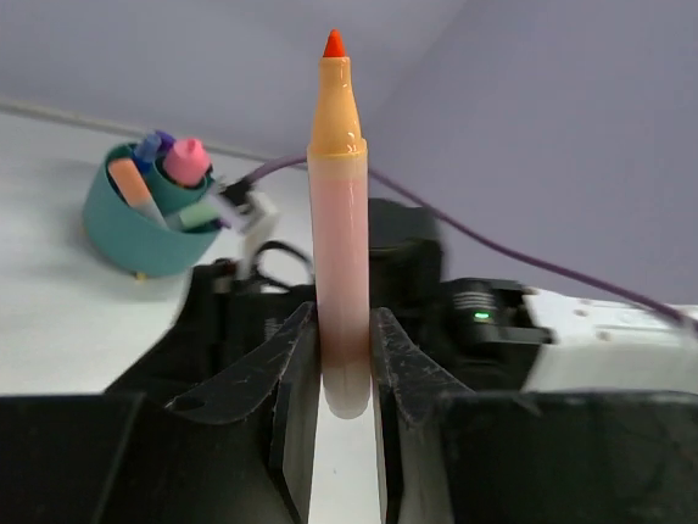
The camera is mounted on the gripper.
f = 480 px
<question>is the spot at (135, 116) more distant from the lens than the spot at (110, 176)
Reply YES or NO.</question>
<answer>YES</answer>
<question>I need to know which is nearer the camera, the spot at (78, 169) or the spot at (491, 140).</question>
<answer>the spot at (78, 169)</answer>
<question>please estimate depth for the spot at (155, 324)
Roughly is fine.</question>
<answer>0.53 m</answer>
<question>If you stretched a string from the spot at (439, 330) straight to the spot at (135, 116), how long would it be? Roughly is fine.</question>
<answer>0.65 m</answer>
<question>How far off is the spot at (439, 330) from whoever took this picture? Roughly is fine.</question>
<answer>0.29 m</answer>
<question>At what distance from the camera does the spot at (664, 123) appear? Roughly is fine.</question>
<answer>0.68 m</answer>
